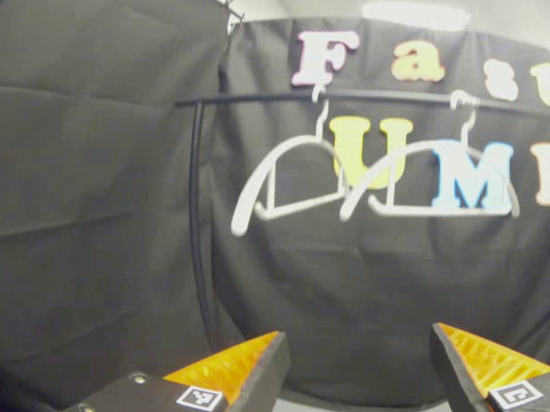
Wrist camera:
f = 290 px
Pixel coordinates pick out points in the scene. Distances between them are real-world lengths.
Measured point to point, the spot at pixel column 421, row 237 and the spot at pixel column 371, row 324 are 46.8 centimetres apart.
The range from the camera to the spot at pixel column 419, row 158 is 102.1 centimetres.
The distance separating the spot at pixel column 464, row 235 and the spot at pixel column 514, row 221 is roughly 24.1 centimetres.
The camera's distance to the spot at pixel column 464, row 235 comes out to 92.0 centimetres.
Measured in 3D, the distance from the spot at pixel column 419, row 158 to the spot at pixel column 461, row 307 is 72.9 centimetres.
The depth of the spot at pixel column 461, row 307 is 91.7 centimetres.
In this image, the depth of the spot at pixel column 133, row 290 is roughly 92.4 centimetres.
